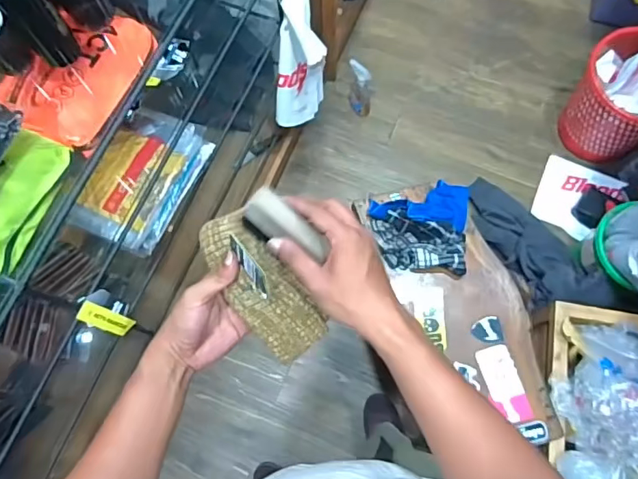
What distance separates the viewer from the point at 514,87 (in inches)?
69.33

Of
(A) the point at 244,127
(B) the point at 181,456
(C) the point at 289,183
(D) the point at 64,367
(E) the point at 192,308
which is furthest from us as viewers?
(C) the point at 289,183

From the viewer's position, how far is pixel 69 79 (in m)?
0.888

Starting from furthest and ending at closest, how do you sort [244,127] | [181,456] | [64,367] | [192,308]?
[244,127] → [181,456] → [64,367] → [192,308]

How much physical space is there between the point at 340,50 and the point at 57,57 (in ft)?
3.868

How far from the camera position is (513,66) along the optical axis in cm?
179.7

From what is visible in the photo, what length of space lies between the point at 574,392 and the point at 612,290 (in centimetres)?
35.6

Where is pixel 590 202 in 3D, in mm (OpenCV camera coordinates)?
(859, -116, 1574)

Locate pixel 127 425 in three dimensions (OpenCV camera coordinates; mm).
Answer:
(-180, 176, 468)

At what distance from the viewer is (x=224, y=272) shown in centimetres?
51.4

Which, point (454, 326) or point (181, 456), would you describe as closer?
point (454, 326)

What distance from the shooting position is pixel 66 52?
2.523ft

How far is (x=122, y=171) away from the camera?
3.310 ft

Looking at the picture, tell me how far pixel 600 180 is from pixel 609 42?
43.0 centimetres

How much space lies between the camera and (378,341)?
0.435 meters

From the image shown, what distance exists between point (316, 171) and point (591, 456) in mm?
1099

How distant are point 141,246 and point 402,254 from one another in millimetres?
544

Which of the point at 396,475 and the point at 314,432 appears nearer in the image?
the point at 396,475

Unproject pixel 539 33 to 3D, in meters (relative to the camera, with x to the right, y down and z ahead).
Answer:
(0.812, -0.759, 1.835)

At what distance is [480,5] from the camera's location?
187.8 centimetres

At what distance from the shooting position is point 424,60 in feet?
5.813

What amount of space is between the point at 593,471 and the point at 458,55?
1.460 metres

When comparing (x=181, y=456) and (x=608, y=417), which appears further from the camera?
(x=181, y=456)
